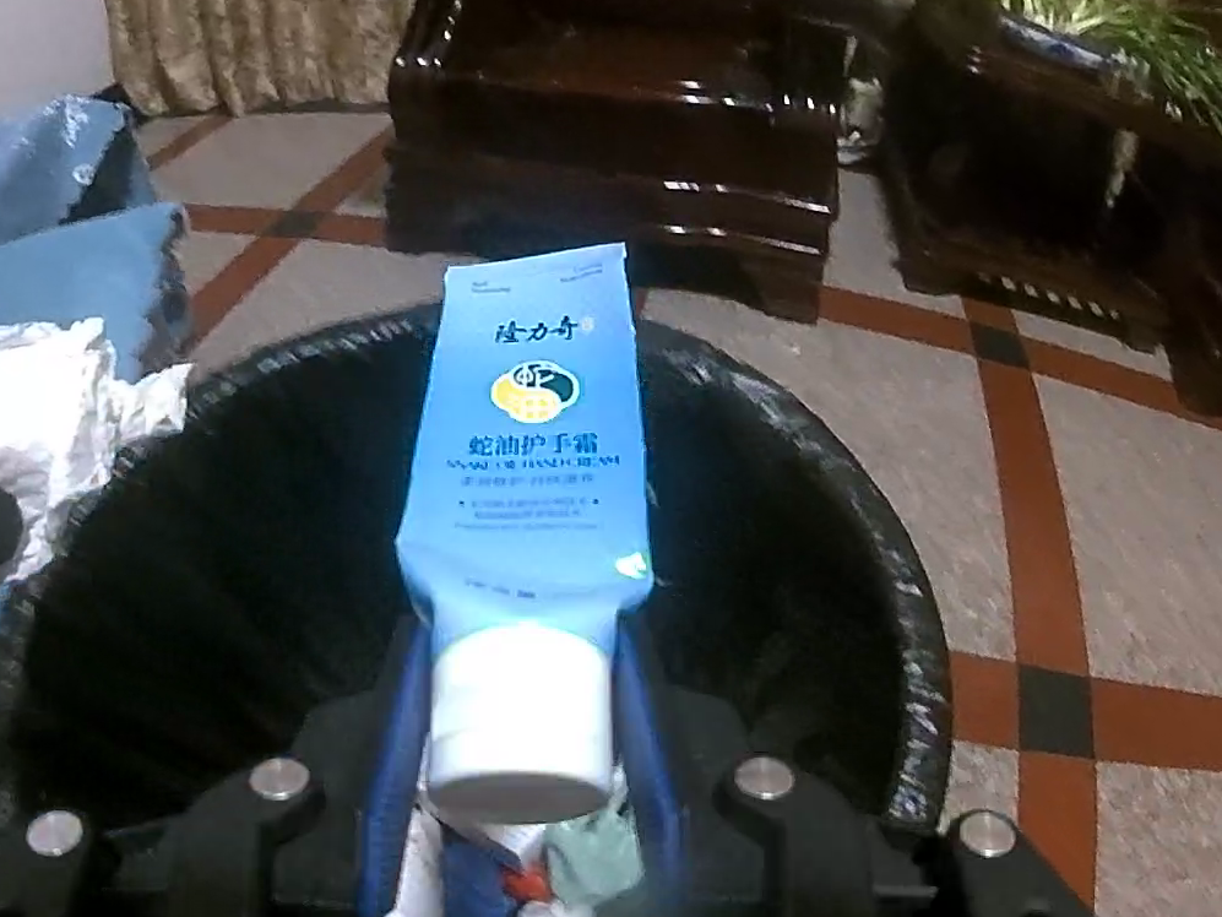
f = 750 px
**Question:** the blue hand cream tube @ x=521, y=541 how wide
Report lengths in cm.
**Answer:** I'd put it at 4.5 centimeters.

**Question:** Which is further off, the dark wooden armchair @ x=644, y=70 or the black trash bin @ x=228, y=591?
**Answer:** The dark wooden armchair is further.

